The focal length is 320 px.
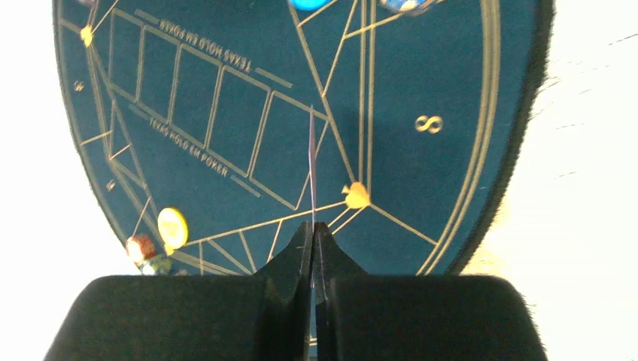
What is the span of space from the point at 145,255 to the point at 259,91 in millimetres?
291

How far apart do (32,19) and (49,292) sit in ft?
1.461

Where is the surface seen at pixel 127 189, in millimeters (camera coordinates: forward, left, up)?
(441, 265, -7)

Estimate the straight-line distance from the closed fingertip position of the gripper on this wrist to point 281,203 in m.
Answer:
0.159

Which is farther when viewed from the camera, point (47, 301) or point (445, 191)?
point (47, 301)

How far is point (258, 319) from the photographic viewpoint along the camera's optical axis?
0.107 feet

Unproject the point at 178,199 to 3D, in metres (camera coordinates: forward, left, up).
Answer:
(0.386, 0.170, -0.019)

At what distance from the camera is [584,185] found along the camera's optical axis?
187mm

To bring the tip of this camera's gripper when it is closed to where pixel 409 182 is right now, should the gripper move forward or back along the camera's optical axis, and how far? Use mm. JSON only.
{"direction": "forward", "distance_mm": 86}

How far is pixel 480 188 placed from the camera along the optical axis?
21.2 cm

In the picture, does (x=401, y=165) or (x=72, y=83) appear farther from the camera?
(x=72, y=83)

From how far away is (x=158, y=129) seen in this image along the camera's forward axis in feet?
1.234

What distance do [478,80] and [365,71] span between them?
77mm

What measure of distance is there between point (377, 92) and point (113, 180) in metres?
0.408

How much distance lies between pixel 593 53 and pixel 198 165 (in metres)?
0.338

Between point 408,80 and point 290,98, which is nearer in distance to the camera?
point 408,80

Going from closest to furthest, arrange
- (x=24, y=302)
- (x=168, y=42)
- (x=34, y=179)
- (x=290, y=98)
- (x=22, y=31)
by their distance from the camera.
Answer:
1. (x=290, y=98)
2. (x=168, y=42)
3. (x=22, y=31)
4. (x=34, y=179)
5. (x=24, y=302)

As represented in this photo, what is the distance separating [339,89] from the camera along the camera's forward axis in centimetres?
24.9

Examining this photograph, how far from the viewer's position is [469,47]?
0.648 ft

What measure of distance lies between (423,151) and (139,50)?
13.17 inches

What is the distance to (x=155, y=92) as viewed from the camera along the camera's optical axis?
14.31 inches

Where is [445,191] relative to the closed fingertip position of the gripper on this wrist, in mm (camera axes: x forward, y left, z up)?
(75, -89, 14)

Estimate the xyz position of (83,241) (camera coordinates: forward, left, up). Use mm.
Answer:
(564, 418, -101)

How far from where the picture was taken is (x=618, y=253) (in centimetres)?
18.6

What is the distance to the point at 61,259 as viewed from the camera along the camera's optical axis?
1.857 feet

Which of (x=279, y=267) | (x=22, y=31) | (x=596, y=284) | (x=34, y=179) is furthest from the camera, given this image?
(x=34, y=179)

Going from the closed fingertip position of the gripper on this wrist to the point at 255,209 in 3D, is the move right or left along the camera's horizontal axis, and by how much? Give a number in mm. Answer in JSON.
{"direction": "left", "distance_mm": 63}
